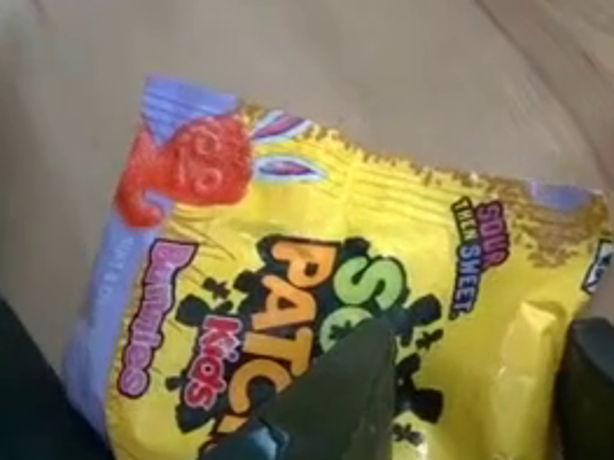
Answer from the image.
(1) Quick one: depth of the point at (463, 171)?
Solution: 11.7cm
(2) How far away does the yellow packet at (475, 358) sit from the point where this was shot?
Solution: 10.3cm
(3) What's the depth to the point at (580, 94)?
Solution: 11.2cm
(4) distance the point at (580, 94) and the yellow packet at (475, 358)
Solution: 4.4cm
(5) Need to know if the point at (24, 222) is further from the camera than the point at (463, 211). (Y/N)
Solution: Y
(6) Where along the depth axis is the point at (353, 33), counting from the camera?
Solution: 13.1cm
